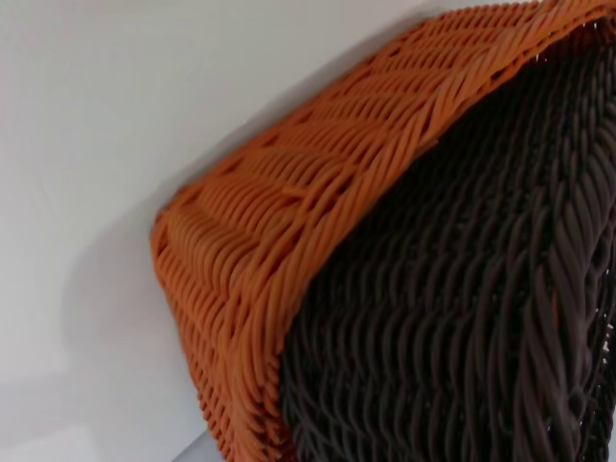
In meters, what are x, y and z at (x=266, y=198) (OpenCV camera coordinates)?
(-0.018, -0.012, 0.215)

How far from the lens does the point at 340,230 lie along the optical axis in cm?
18.8

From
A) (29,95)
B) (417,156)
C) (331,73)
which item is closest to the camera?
(29,95)

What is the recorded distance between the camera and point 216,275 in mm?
202

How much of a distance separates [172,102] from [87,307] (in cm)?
9.0

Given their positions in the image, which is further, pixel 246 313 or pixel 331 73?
pixel 331 73

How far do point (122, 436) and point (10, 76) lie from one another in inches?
7.74

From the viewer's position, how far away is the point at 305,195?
203mm

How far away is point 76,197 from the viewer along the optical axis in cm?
21.0

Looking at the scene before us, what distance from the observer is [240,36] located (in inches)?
9.20

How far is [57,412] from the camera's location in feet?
0.833

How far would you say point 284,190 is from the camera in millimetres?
213

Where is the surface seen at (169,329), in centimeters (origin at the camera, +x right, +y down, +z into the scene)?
(-7.1, 4.8, 28.8)

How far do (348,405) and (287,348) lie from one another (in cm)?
2.7

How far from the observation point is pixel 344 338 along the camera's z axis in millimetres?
168

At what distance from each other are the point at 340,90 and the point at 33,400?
19.0cm

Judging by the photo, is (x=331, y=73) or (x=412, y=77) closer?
(x=412, y=77)

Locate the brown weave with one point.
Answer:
(463, 318)
